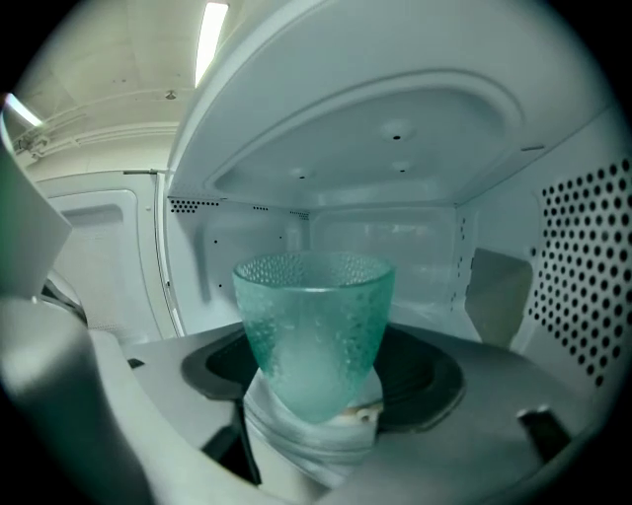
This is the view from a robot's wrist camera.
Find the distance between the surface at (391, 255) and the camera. 24.2 cm.
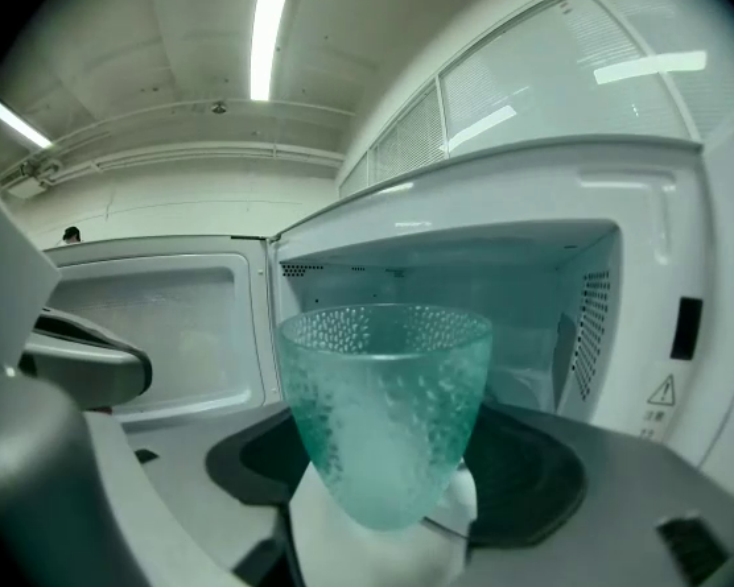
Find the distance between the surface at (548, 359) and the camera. 21.7 cm.
